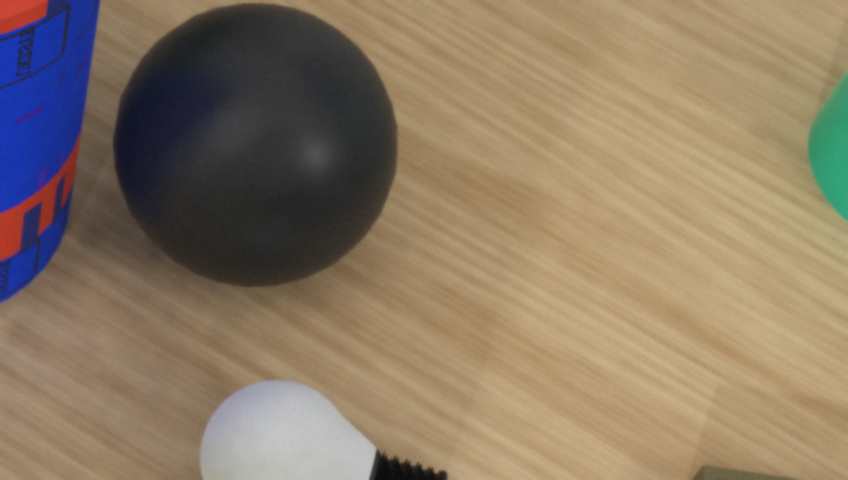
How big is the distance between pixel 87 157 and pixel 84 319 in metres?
0.047

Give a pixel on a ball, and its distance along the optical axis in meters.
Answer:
(255, 144), 0.402 meters

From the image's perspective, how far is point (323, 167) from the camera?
407 millimetres

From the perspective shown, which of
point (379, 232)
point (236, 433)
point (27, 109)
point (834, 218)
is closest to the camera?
point (27, 109)

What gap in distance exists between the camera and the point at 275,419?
1.296ft

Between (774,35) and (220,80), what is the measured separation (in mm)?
206

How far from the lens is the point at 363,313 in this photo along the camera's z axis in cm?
45.6

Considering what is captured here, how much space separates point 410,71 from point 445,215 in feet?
0.156

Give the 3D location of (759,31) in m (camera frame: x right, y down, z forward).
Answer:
(0.099, -0.062, 0.545)

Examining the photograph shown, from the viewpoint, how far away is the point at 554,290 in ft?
1.554

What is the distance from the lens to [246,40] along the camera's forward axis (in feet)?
1.344

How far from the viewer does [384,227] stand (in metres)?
0.472

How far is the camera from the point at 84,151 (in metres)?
0.463

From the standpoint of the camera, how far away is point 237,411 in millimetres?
399

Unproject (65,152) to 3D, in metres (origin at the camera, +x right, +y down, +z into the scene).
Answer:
(-0.078, -0.019, 0.402)

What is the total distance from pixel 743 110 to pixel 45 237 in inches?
8.21

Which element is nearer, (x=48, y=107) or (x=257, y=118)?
(x=48, y=107)

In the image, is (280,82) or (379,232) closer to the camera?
(280,82)
